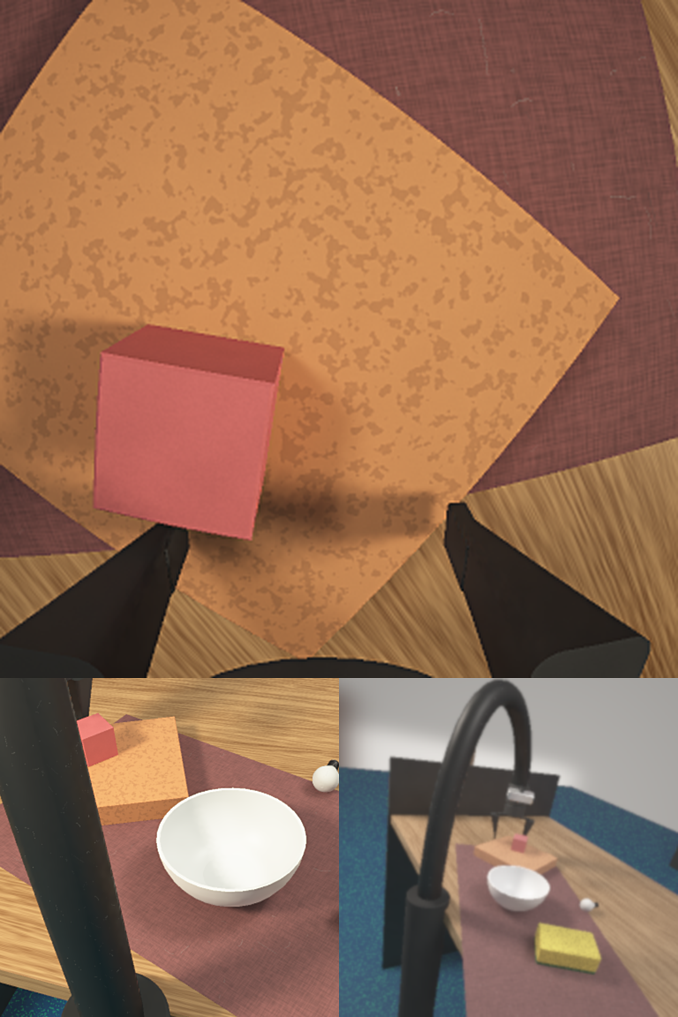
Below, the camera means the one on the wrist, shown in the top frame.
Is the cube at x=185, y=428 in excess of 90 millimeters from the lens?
yes
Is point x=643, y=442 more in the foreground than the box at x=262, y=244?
no
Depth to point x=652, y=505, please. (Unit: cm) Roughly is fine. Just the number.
22
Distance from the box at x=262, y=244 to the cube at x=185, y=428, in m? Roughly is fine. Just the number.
0.06
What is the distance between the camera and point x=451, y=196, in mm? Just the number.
160
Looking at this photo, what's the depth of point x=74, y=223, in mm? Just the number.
157
